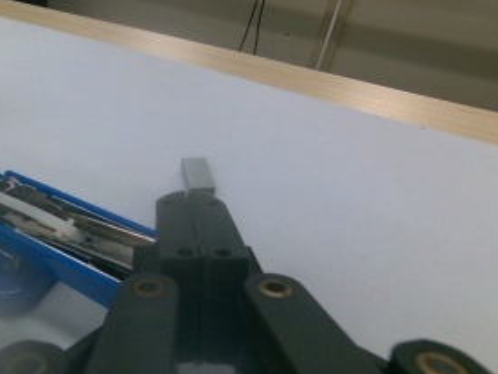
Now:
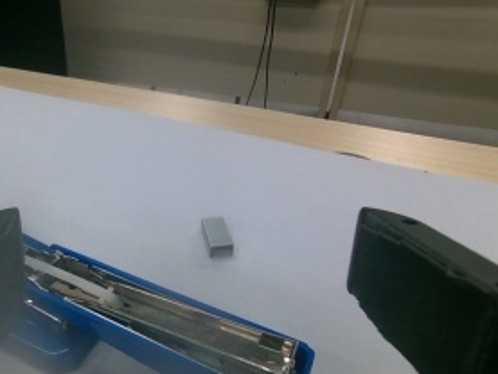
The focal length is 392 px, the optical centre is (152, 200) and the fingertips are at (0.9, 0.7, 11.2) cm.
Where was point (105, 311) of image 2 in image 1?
[63, 246]
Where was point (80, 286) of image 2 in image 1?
[35, 217]
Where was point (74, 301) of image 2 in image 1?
[26, 232]
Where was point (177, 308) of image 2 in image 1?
[147, 244]
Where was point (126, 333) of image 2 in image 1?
[86, 270]
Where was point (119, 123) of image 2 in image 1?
[99, 54]
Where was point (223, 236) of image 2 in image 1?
[205, 178]
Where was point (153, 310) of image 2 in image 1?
[119, 245]
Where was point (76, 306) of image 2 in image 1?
[28, 239]
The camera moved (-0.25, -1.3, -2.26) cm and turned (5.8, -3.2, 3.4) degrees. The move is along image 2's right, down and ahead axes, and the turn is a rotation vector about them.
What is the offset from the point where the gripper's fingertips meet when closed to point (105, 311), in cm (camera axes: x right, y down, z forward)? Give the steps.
Same point in image 1: (63, 246)
Lens distortion: small
With the camera's turn undone = (63, 246) rotated by (-5.8, 3.2, -3.4) degrees = (88, 291)
Parallax in y = 291 - 311 = -20 px
Pixels from centre = 291 - 200 = 91 px
Depth = (focal length × move down - pixels from centre × move ahead) / parallax = (392 × (-1.3) - 91 × (-2.26)) / (-20) = (-509.6 - (-205.66)) / (-20) = -303.94 / (-20) = 15.2 cm
Right of the camera = (x - centre x) × depth / focal length = (105 - 152) × 15.2 / 392 = -1.8 cm
Down from the camera = (y - centre y) × depth / focal length = (311 - 200) × 15.2 / 392 = 4.3 cm
Offset = (right, down, depth) - fingertips = (-1.8, 4.3, 15.2) - (0.9, 0.7, 11.2) = (-2.7, 3.6, 4.0) cm
Would the fingertips close on that exact spot? no
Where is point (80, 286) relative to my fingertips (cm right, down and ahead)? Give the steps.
Same point in image 1: (35, 217)
Lens distortion: small
With the camera's turn undone = (35, 217) rotated by (-5.8, 3.2, -3.4) degrees = (60, 263)
Parallax in y = 263 - 286 = -23 px
Pixels from centre = 263 - 200 = 63 px
Depth = (focal length × move down - pixels from centre × move ahead) / parallax = (392 × (-1.3) - 63 × (-2.26)) / (-23) = (-509.6 - (-142.38)) / (-23) = -367.22 / (-23) = 16.0 cm
Right of the camera = (x - centre x) × depth / focal length = (80 - 152) × 16.0 / 392 = -2.9 cm
Down from the camera = (y - centre y) × depth / focal length = (286 - 200) × 16.0 / 392 = 3.5 cm
Offset = (right, down, depth) - fingertips = (-2.9, 3.5, 16.0) - (0.9, 0.7, 11.2) = (-3.8, 2.8, 4.8) cm
Would the fingertips close on that exact spot? no
